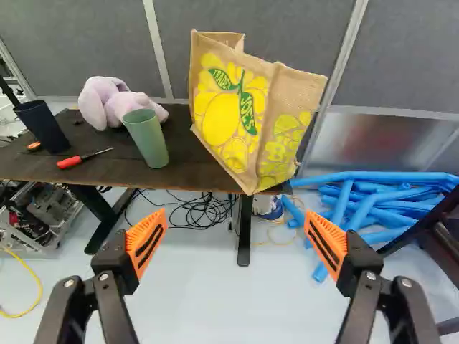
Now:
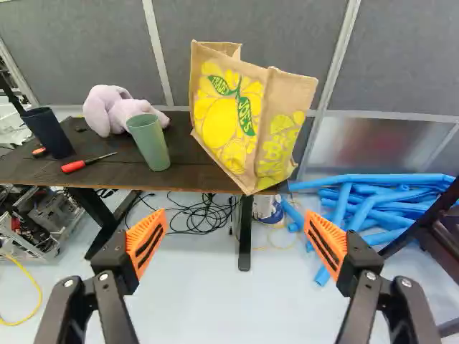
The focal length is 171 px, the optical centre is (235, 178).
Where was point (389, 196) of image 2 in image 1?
[390, 194]
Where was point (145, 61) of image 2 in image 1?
[143, 51]
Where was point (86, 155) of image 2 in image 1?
[82, 150]
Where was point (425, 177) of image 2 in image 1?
[428, 175]
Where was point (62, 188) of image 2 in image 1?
[59, 183]
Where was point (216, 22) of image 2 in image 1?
[218, 10]
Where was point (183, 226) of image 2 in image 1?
[182, 220]
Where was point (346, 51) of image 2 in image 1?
[353, 43]
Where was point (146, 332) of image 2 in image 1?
[146, 325]
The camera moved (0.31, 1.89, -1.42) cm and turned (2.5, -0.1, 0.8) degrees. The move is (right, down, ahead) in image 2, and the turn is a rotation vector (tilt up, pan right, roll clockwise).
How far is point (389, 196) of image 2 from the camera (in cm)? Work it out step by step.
In image 1: (390, 194)
Lens distortion: small
With the camera's turn undone = (390, 194) rotated by (-2.5, 0.1, -0.8) degrees = (392, 199)
Parallax in x = 392 - 389 = 3 px, too small to triangulate
Depth ≈ 109.7 cm
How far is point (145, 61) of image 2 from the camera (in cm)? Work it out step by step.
In image 1: (143, 51)
Lens distortion: small
With the camera's turn undone = (143, 51) rotated by (-2.5, 0.1, -0.8) degrees = (145, 64)
Parallax in y = 64 - 61 = 3 px, too small to triangulate
Depth ≈ 85.0 cm
